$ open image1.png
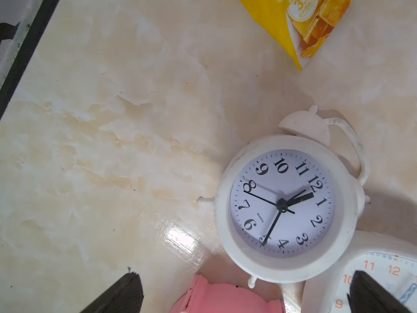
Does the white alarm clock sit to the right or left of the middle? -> right
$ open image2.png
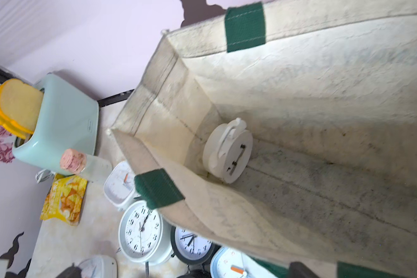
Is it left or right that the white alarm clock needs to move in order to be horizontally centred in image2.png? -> right
